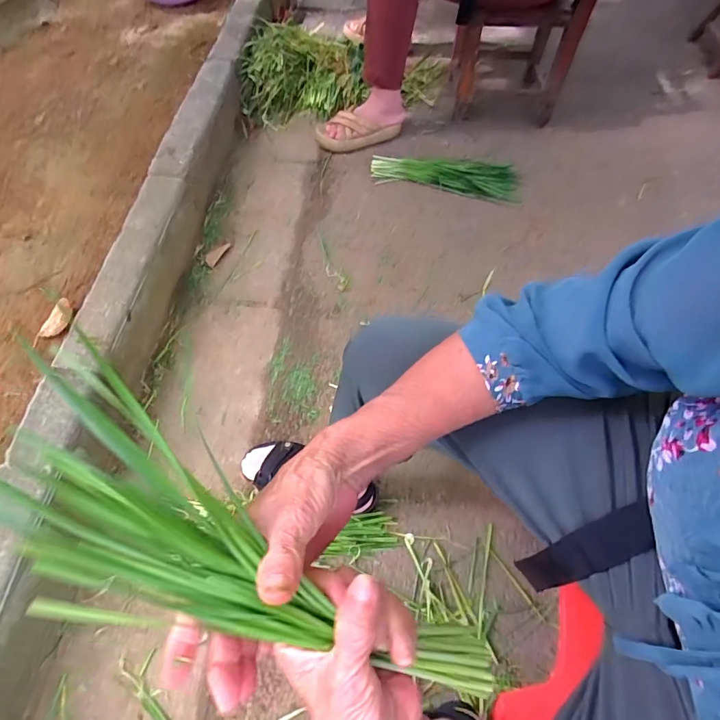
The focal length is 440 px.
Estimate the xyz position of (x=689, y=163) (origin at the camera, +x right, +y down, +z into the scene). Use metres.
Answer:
(0.846, -0.505, 1.135)

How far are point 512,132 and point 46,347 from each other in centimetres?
130.1

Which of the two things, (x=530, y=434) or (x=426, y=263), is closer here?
(x=530, y=434)

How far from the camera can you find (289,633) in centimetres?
24.0

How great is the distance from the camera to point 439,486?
2.486 ft

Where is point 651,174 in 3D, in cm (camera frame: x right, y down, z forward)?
(74.4, -47.5, 113.0)

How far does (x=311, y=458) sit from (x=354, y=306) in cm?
71.6

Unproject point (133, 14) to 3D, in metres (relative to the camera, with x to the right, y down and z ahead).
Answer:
(-0.890, -1.354, 1.734)

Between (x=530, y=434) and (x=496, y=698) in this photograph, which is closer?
(x=530, y=434)

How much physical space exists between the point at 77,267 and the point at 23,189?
381 mm

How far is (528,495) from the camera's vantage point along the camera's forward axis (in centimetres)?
36.3

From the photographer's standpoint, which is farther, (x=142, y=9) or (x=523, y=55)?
(x=142, y=9)

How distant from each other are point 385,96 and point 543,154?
1.503 ft

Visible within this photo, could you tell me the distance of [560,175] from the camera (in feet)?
3.722

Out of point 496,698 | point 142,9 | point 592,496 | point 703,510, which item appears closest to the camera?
point 703,510

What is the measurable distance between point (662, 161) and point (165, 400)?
4.371 feet

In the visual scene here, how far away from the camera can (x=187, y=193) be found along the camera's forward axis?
3.249ft

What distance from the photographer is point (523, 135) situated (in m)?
1.260

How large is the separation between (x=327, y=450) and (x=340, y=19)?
1.846 m

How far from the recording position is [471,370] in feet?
1.055

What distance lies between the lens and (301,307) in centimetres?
97.7

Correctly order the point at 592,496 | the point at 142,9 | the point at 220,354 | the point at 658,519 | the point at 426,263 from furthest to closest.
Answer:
1. the point at 142,9
2. the point at 426,263
3. the point at 220,354
4. the point at 592,496
5. the point at 658,519

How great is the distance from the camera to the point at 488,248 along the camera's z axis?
1.039m
